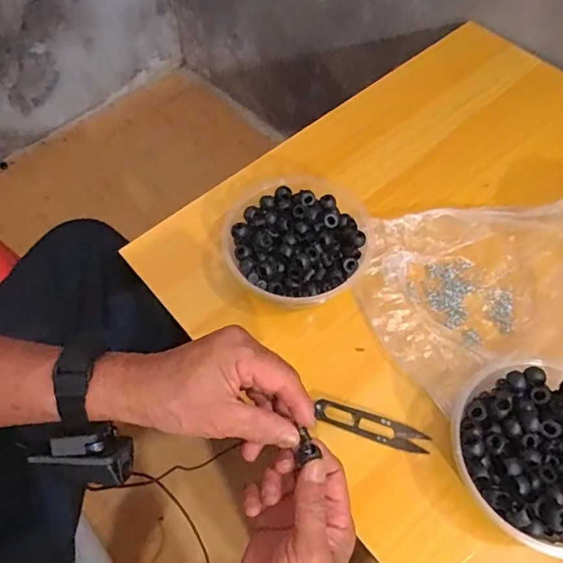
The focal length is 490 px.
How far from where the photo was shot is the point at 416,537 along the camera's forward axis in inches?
15.66

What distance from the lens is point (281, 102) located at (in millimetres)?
1153

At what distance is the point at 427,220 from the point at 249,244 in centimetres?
20.0

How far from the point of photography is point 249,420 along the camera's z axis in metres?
0.34

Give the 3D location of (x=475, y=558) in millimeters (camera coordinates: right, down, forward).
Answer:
(153, 218, 389)

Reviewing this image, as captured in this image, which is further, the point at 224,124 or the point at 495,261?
the point at 224,124

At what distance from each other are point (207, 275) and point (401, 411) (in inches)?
9.28

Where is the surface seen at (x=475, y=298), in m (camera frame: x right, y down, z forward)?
(0.194, 0.017, 0.496)

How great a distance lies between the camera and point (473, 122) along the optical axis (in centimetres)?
61.9

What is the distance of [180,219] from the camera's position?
1.857ft

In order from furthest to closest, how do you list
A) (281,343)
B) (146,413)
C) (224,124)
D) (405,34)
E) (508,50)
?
(224,124) > (405,34) > (508,50) > (281,343) > (146,413)

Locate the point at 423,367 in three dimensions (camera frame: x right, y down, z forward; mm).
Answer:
(133, 81, 465)

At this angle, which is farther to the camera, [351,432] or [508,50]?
[508,50]

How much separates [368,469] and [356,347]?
11.2 cm

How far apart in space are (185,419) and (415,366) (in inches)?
9.10

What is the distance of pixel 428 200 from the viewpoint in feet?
1.85

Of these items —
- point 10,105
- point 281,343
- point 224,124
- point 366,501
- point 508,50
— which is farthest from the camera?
point 224,124

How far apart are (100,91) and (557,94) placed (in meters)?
1.15

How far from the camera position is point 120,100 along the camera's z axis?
1395mm

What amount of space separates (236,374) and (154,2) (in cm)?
124.4

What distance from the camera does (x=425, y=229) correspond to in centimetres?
53.8

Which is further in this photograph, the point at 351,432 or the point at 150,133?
the point at 150,133

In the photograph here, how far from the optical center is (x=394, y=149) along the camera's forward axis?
0.60 meters
